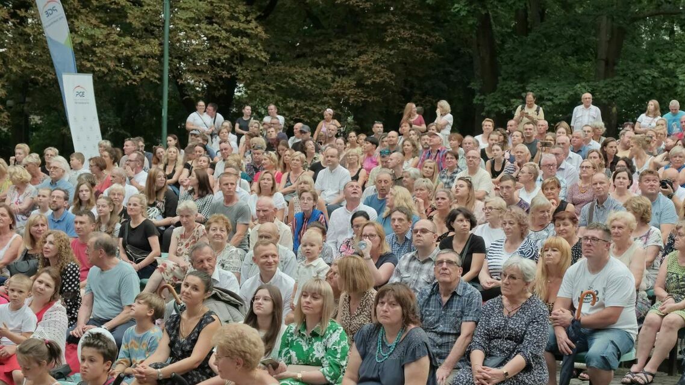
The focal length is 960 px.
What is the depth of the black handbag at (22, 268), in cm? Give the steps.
Endpoints: (9, 265), (38, 268)
True size ≈ 29.6 cm
Apparent size = √((38 − 9)² + (268 − 265)²) = 29 px
Depth = focal length × true size / apparent size = 960 × 29.6 / 29 = 979.9 cm
